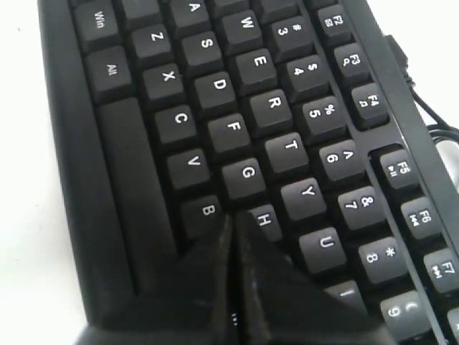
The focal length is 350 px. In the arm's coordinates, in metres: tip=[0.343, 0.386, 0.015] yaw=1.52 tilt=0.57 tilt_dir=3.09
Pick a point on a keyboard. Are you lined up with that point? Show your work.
Keyboard: pixel (199, 111)
Spot straight below the gripper: (233, 256)
Offset right in the picture: about -0.014 m
Offset up in the picture: about 0.055 m
Picture right, in the arm's axes = (cos(yaw), sin(yaw)) = (cos(1.52), sin(1.52)) = (0.051, 0.999)
Picture up, in the arm's axes = (-sin(yaw), cos(yaw)) = (-0.999, 0.051)
Move = offset right * picture right + offset up * picture up = -0.014 * (0.051, 0.999) + 0.055 * (-0.999, 0.051) = (-0.056, -0.011) m
Target = tip + move = (0.343, 0.386) + (-0.056, -0.011) = (0.287, 0.375) m
Length of the move = sqrt((-0.056)^2 + (-0.011)^2) = 0.057 m
Lined up (within 0.02 m)? 0.057 >= 0.02, so no
